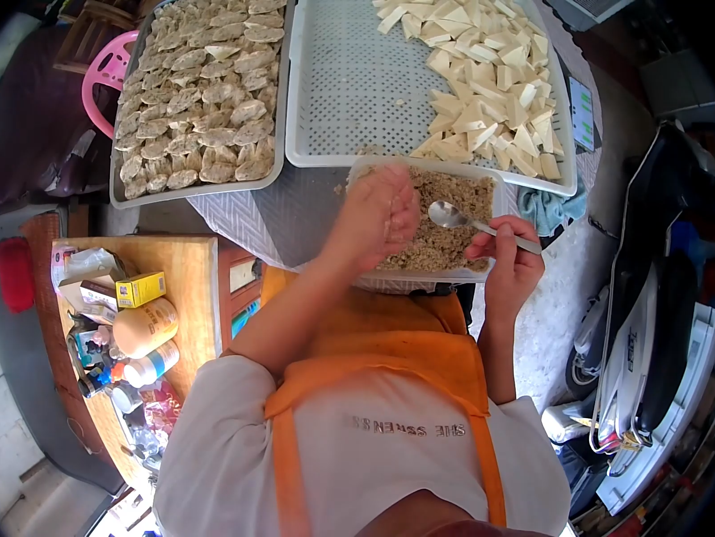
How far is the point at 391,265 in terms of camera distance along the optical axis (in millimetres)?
351

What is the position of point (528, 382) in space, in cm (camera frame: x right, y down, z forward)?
(97.3, 61.8, 122.2)

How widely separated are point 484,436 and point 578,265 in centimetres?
140.3

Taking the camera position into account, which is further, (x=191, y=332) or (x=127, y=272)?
(x=191, y=332)

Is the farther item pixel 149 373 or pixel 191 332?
pixel 191 332

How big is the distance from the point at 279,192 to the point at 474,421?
0.38 m

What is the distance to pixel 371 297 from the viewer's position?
0.43m

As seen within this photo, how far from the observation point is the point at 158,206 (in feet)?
3.61

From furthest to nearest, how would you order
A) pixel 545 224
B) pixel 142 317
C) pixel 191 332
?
pixel 191 332
pixel 142 317
pixel 545 224

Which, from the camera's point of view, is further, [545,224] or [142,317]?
[142,317]

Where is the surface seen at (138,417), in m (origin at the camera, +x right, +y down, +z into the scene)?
(-0.674, 0.454, 0.549)

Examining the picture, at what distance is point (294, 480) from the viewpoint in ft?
0.47

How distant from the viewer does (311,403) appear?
0.21 metres

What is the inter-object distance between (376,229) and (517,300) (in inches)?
6.74

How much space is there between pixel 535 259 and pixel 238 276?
779 mm

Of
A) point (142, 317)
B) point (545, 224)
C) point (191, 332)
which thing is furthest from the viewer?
point (191, 332)

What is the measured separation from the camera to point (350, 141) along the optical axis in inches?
14.49

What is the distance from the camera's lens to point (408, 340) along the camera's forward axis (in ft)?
1.01

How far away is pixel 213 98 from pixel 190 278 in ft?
1.31

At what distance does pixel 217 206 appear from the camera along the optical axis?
381mm

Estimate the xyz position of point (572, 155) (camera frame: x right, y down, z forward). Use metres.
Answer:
(0.370, -0.196, 0.329)

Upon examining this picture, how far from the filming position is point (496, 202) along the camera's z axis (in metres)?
0.32

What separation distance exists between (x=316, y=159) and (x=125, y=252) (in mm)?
590
